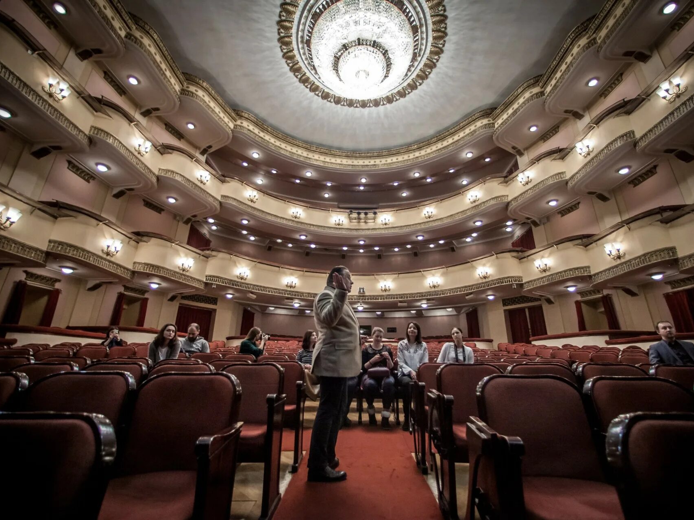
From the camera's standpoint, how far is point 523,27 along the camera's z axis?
29.6ft

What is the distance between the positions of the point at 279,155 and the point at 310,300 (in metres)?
6.79

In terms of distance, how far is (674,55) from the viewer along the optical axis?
273 inches

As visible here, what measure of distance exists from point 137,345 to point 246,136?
898 centimetres

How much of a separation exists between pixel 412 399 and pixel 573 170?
380 inches

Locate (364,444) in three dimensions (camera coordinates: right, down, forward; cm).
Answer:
(17, 177, 281)

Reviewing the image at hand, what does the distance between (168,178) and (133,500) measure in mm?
10456

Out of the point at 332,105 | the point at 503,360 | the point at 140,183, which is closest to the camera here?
the point at 503,360

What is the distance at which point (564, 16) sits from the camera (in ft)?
28.6

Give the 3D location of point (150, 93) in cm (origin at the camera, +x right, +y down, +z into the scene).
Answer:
(-649, -554, 1004)

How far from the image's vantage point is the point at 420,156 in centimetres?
1394

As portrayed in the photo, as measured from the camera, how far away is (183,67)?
36.4 ft

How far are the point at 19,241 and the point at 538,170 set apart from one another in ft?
46.2

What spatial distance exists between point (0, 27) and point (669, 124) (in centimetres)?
1341

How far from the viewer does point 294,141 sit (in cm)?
1413

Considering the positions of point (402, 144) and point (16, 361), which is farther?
point (402, 144)

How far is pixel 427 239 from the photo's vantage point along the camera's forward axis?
46.9 feet

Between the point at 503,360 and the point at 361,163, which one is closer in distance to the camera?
the point at 503,360

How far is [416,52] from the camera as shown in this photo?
10.1 metres

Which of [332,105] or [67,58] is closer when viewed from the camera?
[67,58]

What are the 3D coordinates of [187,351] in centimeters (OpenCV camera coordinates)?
(-253, 145, 480)

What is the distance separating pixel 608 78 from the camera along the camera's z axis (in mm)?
8735

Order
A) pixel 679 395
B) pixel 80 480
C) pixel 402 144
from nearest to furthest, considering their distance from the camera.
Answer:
pixel 80 480, pixel 679 395, pixel 402 144
